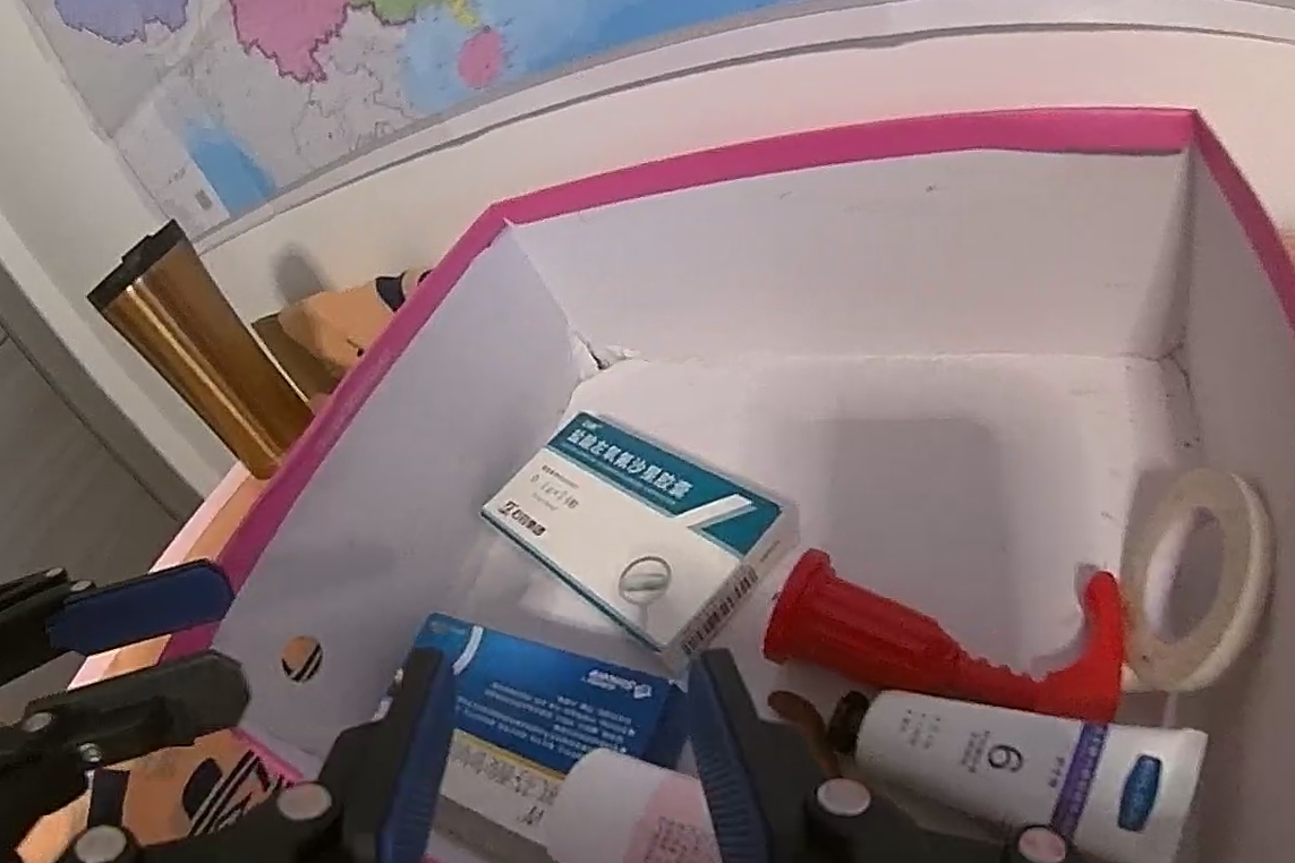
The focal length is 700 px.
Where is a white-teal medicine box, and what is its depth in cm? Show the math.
Pixel: (638, 532)
Edge pixels: (579, 597), (693, 457)
Size in the image = sqrt((693 - 579)^2 + (597 - 457)^2) = 181 px
Real size ≈ 6.7 cm
Distance from the camera = focal length * real size / size in the image = 700 * 6.7 / 181 = 25.9 cm
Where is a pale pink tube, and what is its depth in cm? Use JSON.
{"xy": [638, 835], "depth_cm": 14.3}
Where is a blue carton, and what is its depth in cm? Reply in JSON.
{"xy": [560, 701], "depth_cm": 20.8}
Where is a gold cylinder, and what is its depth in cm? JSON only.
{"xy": [197, 339], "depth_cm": 41.8}
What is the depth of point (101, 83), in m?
0.46
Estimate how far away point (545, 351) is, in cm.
33.1
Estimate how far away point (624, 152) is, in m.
0.31
